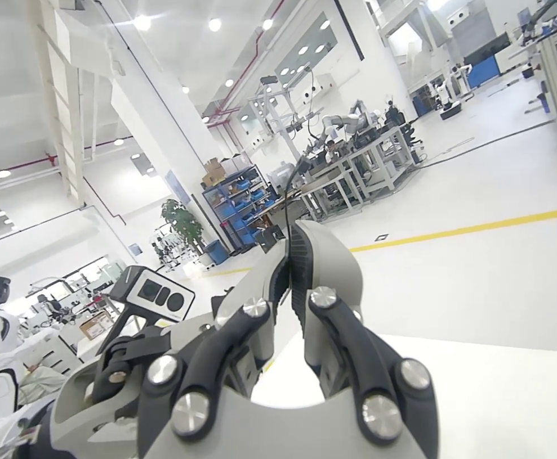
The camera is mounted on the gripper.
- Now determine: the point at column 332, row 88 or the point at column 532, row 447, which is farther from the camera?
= point at column 332, row 88
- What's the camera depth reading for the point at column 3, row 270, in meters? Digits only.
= 5.28
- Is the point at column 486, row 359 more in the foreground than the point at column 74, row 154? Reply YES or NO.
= YES.
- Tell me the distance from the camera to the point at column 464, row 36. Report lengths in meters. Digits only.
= 5.06
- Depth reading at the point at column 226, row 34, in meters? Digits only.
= 5.45
